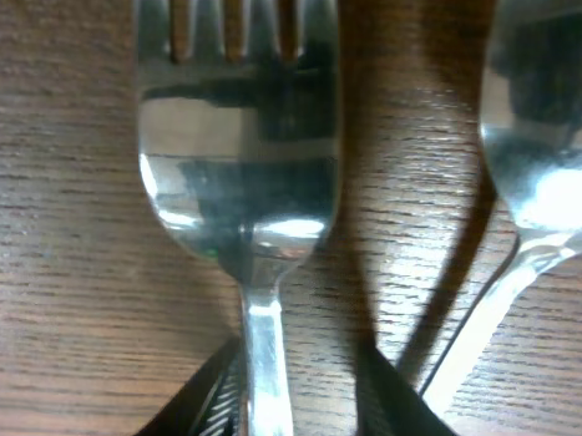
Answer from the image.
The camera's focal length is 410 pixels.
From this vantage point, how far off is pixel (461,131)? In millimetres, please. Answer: 67
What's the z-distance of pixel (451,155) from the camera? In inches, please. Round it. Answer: 3
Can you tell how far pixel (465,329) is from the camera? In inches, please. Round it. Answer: 3
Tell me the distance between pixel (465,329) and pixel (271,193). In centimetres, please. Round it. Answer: 6
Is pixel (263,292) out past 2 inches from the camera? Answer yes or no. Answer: Yes.
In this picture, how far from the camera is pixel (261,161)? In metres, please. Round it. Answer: 0.06
